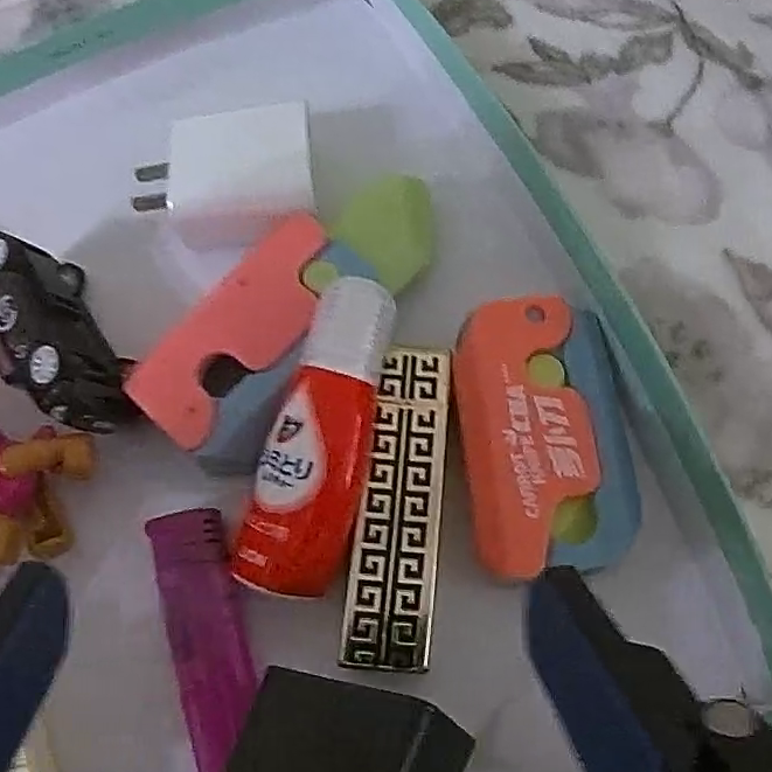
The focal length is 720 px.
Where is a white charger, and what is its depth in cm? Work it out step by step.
Location: (242, 161)
Opposite edges: (162, 188), (311, 166)
Apparent size = √((311 − 162)² + (188 − 166)²) = 151 px
Real size ≈ 4.5 cm
Distance from the camera = focal length × real size / apparent size = 720 × 4.5 / 151 = 21.5 cm
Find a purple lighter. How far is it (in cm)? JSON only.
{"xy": [203, 627], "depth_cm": 17.1}
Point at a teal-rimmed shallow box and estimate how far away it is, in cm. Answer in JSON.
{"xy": [617, 308], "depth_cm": 17.2}
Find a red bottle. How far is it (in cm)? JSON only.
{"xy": [313, 463], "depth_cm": 16.2}
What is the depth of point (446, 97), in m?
0.233
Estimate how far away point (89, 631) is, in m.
0.184
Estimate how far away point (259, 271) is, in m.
0.197
